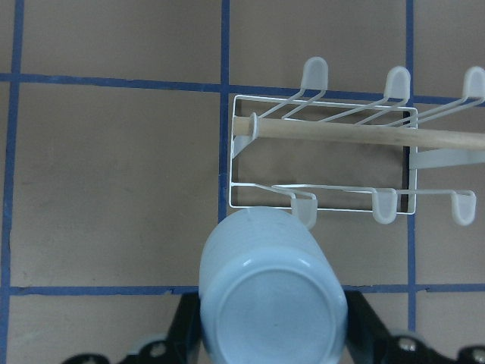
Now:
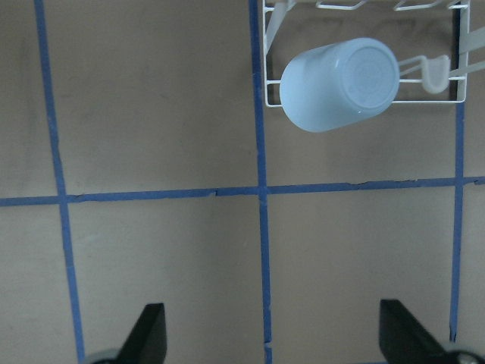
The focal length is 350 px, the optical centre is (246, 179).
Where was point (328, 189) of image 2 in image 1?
hidden
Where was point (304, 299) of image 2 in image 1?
out of view
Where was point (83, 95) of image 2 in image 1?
[45, 184]
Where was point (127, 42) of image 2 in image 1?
[98, 136]
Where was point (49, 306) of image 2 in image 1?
out of view
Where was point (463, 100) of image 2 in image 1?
[413, 212]
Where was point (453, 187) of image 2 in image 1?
[406, 294]
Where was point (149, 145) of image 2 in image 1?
[107, 238]
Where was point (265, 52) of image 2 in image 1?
[232, 157]
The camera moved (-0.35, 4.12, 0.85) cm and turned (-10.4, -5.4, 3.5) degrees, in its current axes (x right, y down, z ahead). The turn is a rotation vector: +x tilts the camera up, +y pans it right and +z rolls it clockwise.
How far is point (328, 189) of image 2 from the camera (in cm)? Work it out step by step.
In image 1: hidden, so can't triangulate
Depth by eye ≈ 42.2 cm
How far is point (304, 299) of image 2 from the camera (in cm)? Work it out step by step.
In image 1: out of view, so can't triangulate
Depth by eye ≈ 44.0 cm
